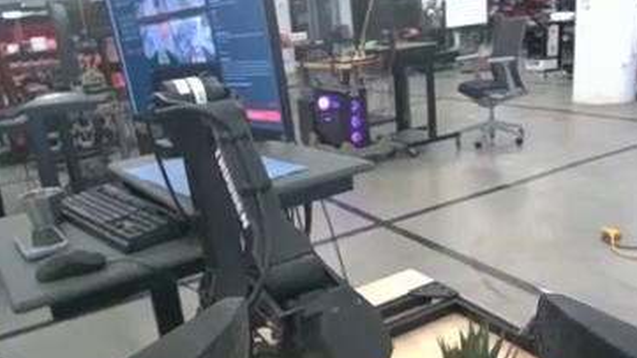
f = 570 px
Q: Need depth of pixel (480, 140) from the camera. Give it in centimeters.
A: 542.8 cm.
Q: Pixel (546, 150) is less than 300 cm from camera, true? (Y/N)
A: N.
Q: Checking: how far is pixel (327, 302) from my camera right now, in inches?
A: 19.3 in.
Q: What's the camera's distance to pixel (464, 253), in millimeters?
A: 3188 mm.
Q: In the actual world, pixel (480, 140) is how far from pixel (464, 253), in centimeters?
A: 247.9 cm.
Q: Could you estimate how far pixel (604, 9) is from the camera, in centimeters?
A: 554.6 cm.
